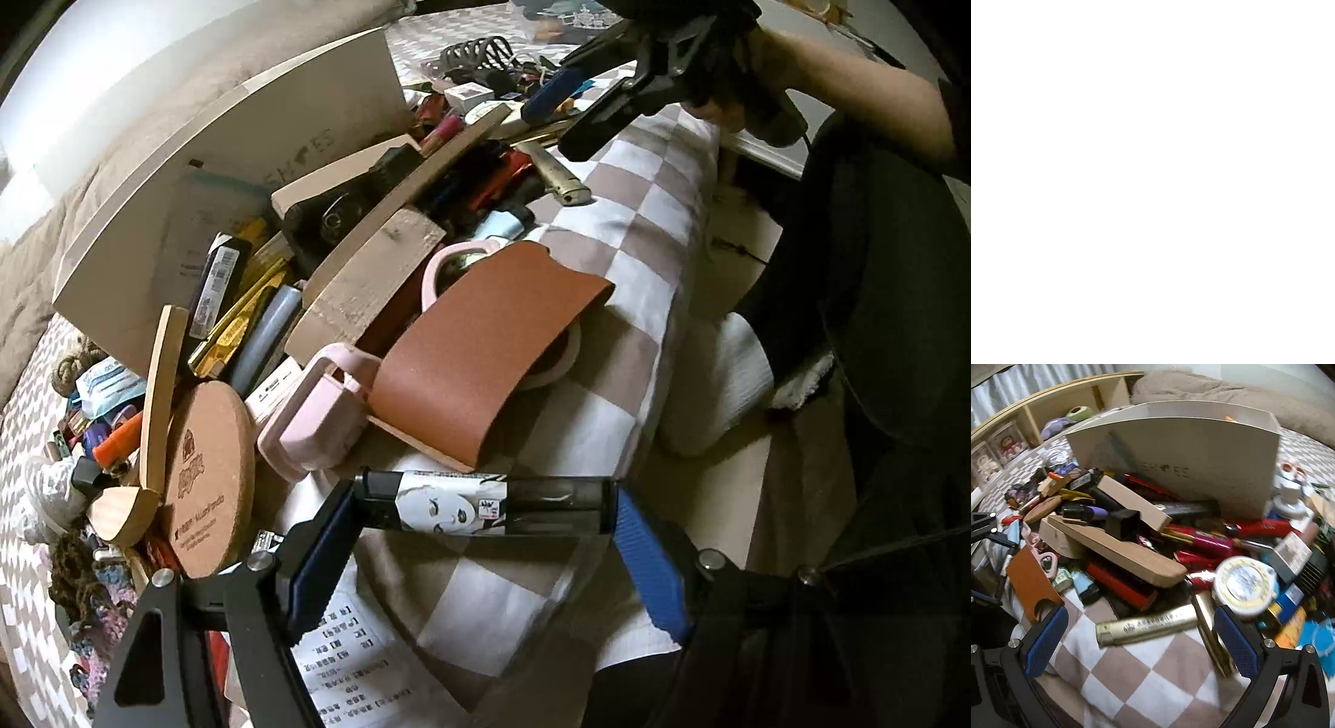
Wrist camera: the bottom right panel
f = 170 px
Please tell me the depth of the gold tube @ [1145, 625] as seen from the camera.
12.3 centimetres from the camera.
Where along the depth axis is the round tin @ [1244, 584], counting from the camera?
11.8 centimetres.
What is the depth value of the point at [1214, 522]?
About 17.3 centimetres from the camera.
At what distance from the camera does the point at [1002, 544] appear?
That's 18.2 centimetres.
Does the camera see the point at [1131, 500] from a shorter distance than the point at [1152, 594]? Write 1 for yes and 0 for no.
0
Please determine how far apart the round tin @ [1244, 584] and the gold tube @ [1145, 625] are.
Looks like 8.2 centimetres.
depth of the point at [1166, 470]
It's roughly 19.1 centimetres from the lens.
